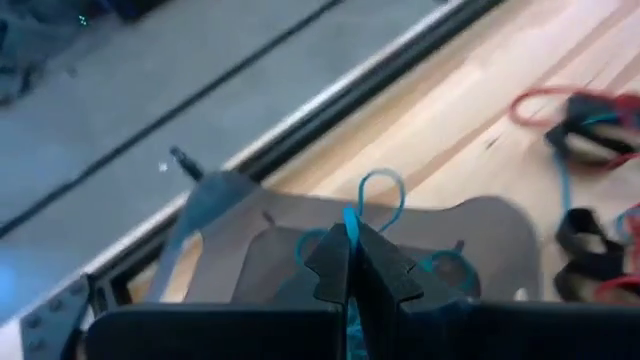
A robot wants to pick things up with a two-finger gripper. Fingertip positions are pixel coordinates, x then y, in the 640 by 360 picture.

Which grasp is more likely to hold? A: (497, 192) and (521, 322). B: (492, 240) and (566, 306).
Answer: A

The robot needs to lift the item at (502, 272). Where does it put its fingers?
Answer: [[465, 283], [520, 197]]

